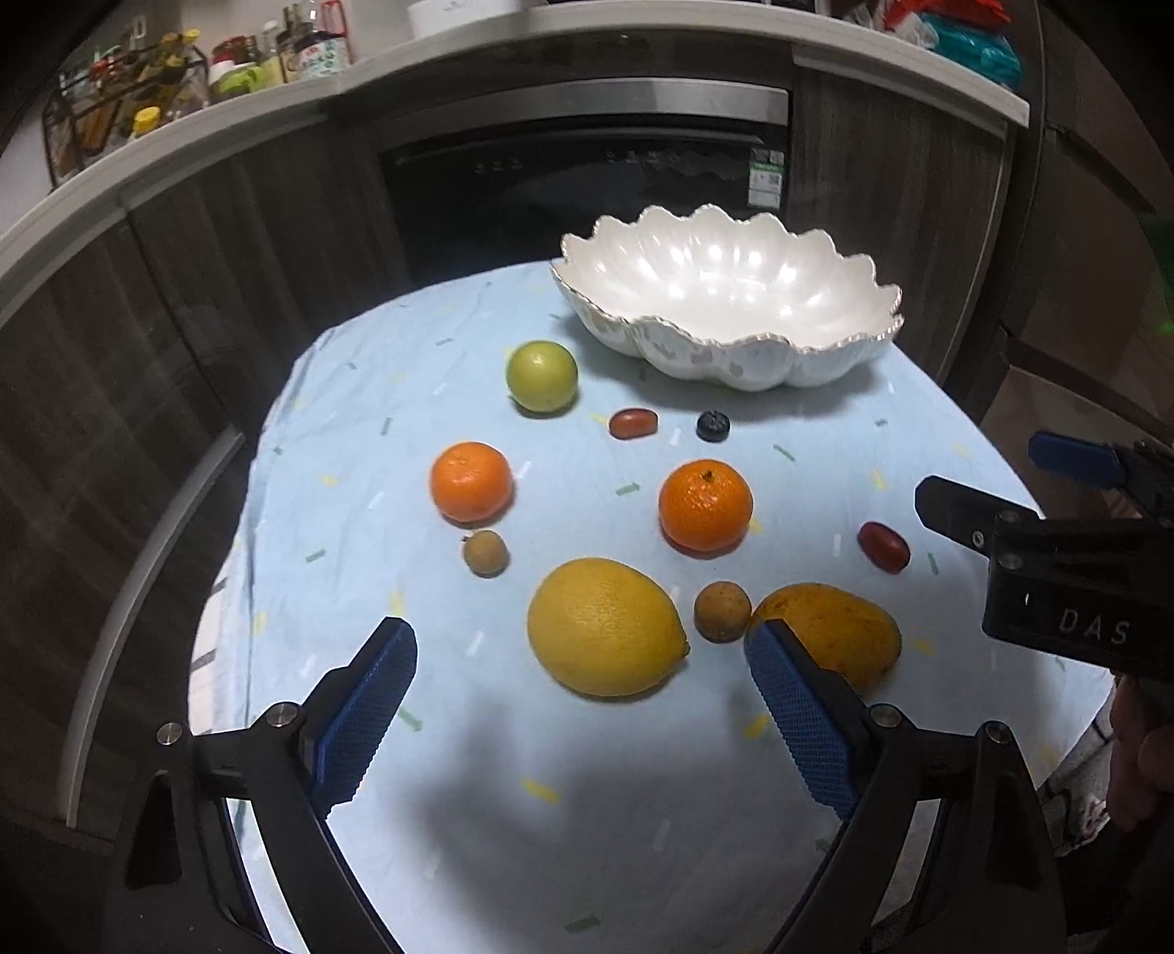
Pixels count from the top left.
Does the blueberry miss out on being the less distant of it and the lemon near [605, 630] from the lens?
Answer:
yes
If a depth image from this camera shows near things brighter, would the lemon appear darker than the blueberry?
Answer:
no
